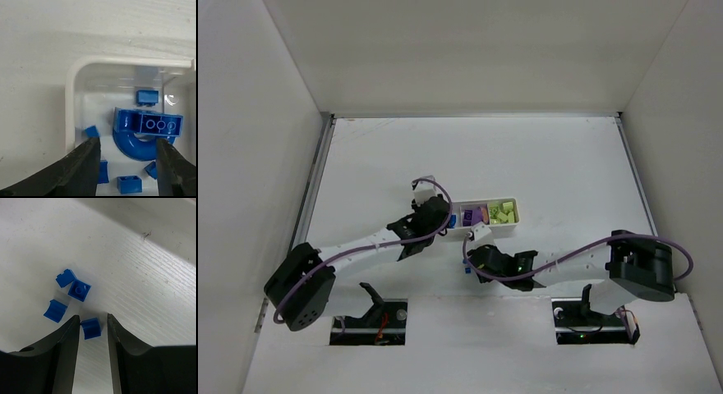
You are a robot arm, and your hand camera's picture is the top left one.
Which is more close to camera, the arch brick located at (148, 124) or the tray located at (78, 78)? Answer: The tray
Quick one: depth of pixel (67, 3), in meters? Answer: Around 0.220m
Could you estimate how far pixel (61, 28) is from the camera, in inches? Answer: Around 8.6in
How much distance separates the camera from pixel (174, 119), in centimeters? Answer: Around 19.5cm
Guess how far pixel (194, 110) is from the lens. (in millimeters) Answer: Around 206mm
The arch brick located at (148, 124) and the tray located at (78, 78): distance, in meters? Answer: Around 0.063m
